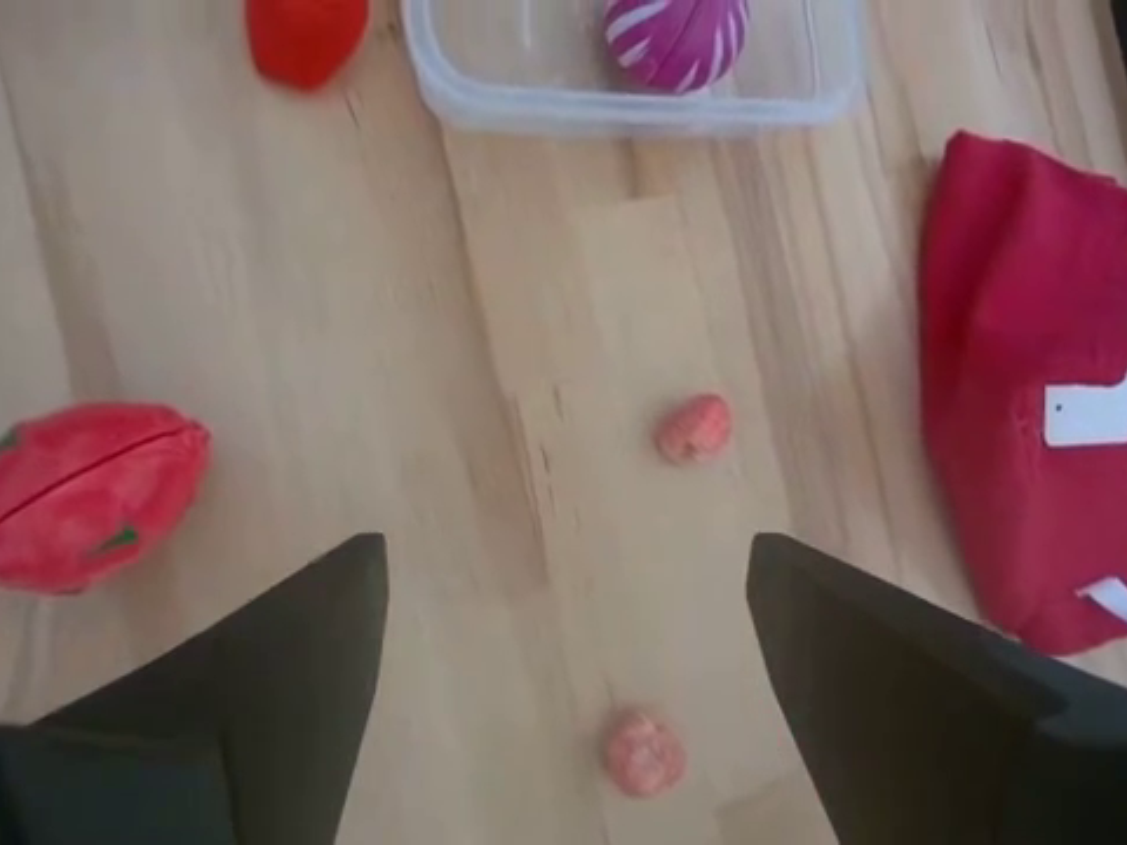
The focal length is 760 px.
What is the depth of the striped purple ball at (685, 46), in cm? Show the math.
True span ≈ 4.8 cm
Endpoints: (611, 46), (740, 46)
Span in pixels = 740 − 611 = 129 px
Distance from the camera = focal length × true span / span in pixels = 760 × 4.8 / 129 = 28.3 cm
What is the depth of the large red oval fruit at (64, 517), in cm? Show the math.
True span ≈ 4.9 cm
Endpoints: (64, 411), (64, 592)
Span in pixels = 592 − 411 = 181 px
Distance from the camera = focal length × true span / span in pixels = 760 × 4.9 / 181 = 20.6 cm
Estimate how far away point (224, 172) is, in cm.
25.7
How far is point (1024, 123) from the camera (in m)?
0.379
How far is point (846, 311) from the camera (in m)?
0.336
